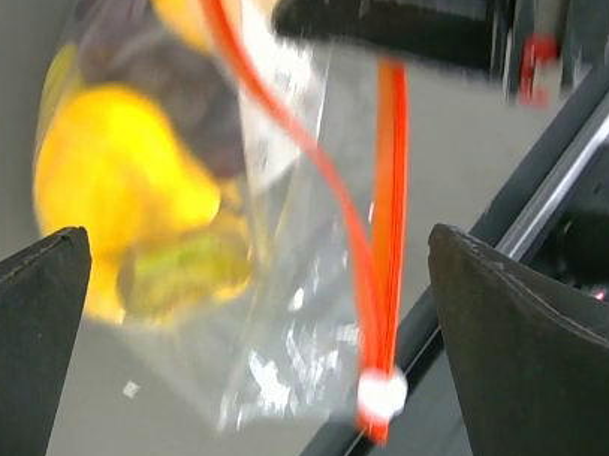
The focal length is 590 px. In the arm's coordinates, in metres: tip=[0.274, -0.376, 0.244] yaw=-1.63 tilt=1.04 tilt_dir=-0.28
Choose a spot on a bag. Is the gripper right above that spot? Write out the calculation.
Bag: at (220, 228)
Going straight down, the gripper lands at: (177, 240)
Gap right in the image ≈ 0.016 m
Gap up in the image ≈ 0.005 m
Image right, in the arm's axes = (cos(yaw), sin(yaw)) = (cos(-1.63), sin(-1.63)) = (-0.059, -0.998)
Image up, in the arm's axes = (-sin(yaw), cos(yaw)) = (0.998, -0.059)
Move = gap right · image right + gap up · image up = 0.016 · (-0.059, -0.998) + 0.005 · (0.998, -0.059) = (0.004, -0.016) m
New position = tip + move = (0.274, -0.376) + (0.004, -0.016) = (0.278, -0.392) m
Distance to move = √(0.004² + (-0.016)²) = 0.016 m
Lined up (within 0.02 m)? 0.016 < 0.02, so yes
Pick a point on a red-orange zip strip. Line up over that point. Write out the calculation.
Red-orange zip strip: at (380, 257)
Going straight down, the gripper lands at: (177, 240)
Gap right in the image ≈ 0.057 m
Gap up in the image ≈ -0.006 m
Image right, in the arm's axes = (cos(yaw), sin(yaw)) = (cos(-1.63), sin(-1.63)) = (-0.059, -0.998)
Image up, in the arm's axes = (-sin(yaw), cos(yaw)) = (0.998, -0.059)
Move = gap right · image right + gap up · image up = 0.057 · (-0.059, -0.998) + (-0.006) · (0.998, -0.059) = (-0.009, -0.057) m
New position = tip + move = (0.274, -0.376) + (-0.009, -0.057) = (0.265, -0.433) m
Distance to move = √((-0.009)² + (-0.057)²) = 0.058 m
Already lined up (within 0.02 m)? 0.058 ≥ 0.02, so no
